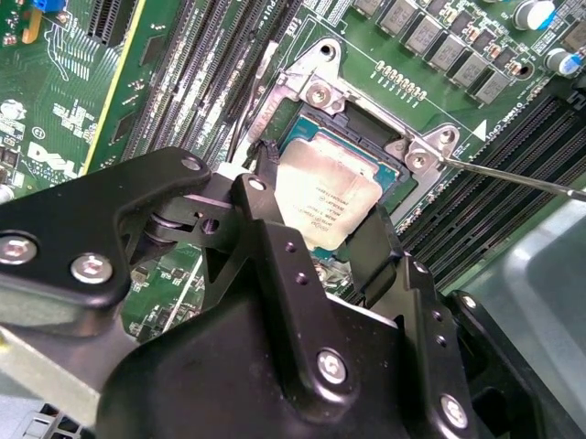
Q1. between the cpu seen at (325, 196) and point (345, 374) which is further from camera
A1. The cpu seen at (325, 196)

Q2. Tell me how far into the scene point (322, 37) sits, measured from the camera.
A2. Roughly 0.124 m

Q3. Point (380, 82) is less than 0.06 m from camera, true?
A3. No

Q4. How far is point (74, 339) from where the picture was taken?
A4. Roughly 0.062 m

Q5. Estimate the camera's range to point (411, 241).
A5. Roughly 0.167 m

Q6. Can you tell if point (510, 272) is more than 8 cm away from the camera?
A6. Yes

